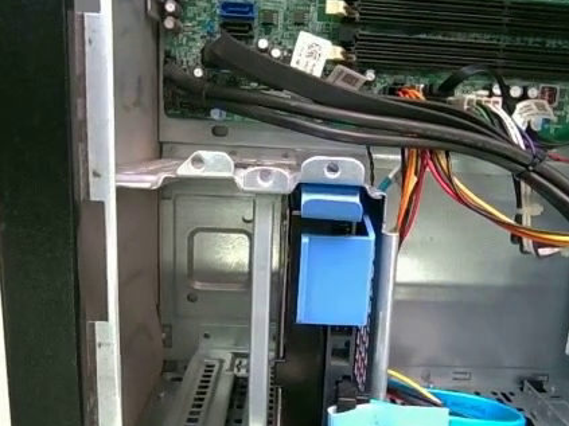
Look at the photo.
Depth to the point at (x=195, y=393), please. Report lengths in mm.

260 mm.

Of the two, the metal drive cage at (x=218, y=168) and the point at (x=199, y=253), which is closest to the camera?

The metal drive cage at (x=218, y=168).

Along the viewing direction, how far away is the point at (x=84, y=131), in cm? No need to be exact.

13 cm.

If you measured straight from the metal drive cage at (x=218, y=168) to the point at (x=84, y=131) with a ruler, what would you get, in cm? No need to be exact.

3 cm.

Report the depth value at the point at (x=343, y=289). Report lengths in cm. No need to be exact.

15 cm.

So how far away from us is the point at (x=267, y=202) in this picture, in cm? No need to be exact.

15 cm.

